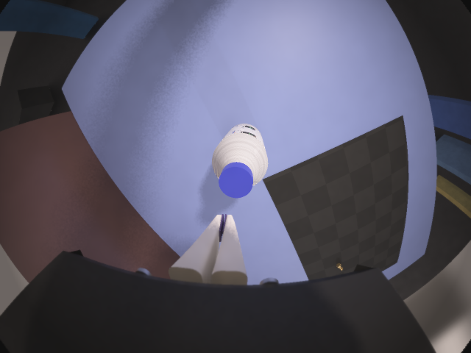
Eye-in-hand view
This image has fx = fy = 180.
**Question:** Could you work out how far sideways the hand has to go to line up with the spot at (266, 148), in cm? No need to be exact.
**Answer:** Estimate: 6 cm right.

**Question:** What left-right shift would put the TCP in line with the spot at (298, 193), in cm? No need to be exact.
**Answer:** 13 cm right to line up with the spot at (298, 193).

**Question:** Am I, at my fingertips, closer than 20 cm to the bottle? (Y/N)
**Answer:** Y.

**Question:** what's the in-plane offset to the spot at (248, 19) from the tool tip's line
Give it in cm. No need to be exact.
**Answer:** 2 cm right and 25 cm up, roughly.

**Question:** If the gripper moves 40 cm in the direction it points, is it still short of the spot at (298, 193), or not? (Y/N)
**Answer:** N.

